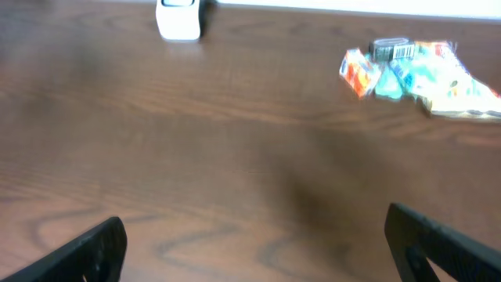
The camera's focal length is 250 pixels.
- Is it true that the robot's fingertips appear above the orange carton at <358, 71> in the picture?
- No
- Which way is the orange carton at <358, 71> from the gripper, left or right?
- Right
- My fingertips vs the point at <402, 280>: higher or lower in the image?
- Higher
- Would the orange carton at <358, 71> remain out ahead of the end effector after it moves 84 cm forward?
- No
